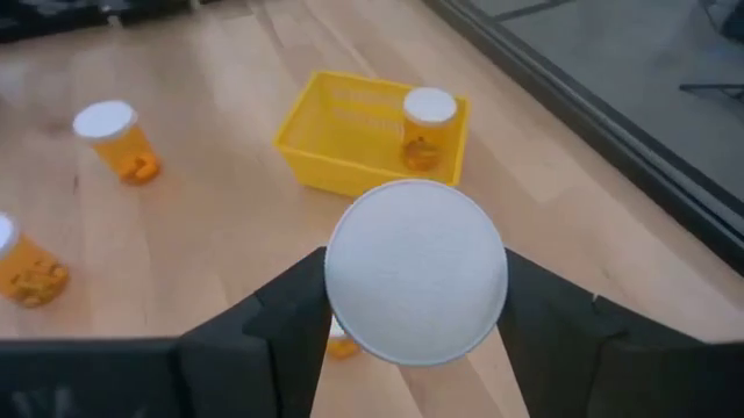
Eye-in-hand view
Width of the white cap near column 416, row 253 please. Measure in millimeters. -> about 43mm
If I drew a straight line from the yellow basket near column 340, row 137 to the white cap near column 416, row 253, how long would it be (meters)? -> about 0.319m
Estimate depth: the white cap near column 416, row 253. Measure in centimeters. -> about 8.9cm
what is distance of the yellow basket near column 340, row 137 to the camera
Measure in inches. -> about 15.5in
